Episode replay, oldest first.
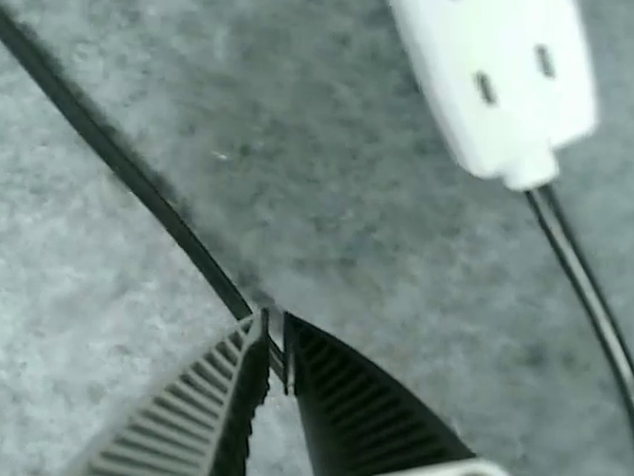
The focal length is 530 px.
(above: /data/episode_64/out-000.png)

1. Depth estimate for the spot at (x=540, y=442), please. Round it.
Roughly 14 cm.
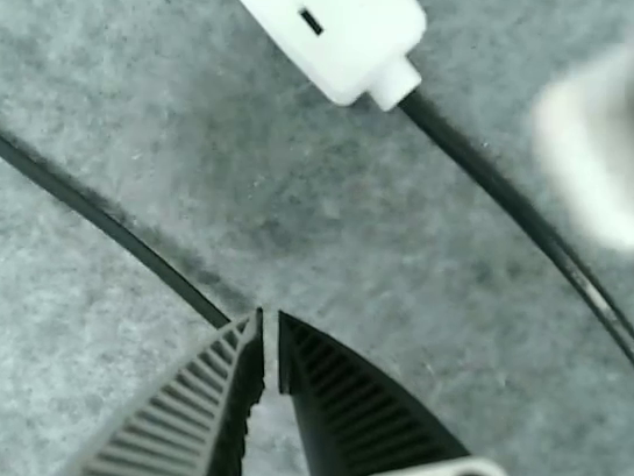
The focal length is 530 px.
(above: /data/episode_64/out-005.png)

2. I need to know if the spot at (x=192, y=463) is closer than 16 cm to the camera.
Yep.
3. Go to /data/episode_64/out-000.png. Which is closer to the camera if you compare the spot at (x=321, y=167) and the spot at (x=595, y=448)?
The spot at (x=321, y=167).
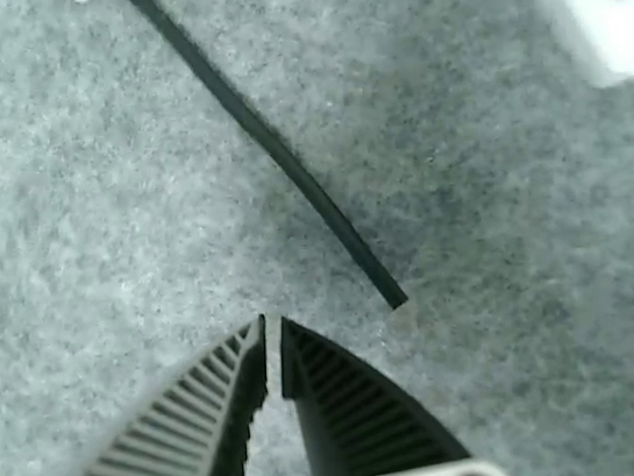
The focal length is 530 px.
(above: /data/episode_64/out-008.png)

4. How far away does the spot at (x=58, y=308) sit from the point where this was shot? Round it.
Roughly 15 cm.
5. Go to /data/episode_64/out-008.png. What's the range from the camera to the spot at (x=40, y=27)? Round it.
Roughly 14 cm.
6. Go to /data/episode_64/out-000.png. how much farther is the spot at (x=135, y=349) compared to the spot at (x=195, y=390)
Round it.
Roughly 4 cm.
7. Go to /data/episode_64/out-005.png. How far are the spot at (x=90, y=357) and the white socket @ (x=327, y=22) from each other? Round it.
Roughly 11 cm.
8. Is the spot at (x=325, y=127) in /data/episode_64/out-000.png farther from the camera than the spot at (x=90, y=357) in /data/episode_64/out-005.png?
Nope.
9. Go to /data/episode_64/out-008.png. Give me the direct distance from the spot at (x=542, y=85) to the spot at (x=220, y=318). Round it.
Roughly 10 cm.
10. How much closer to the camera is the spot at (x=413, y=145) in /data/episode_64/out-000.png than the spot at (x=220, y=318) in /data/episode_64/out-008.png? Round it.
3 cm.
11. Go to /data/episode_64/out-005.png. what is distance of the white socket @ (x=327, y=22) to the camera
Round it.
Roughly 10 cm.
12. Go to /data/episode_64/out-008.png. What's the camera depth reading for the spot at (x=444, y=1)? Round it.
Roughly 12 cm.
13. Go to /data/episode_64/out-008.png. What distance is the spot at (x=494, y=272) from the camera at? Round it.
Roughly 13 cm.
